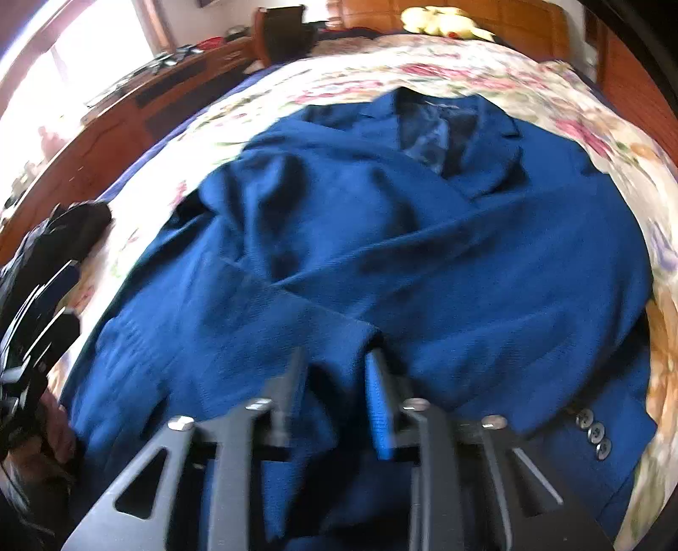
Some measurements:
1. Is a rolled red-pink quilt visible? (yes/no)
no
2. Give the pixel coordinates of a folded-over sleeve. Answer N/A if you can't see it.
(x=335, y=339)
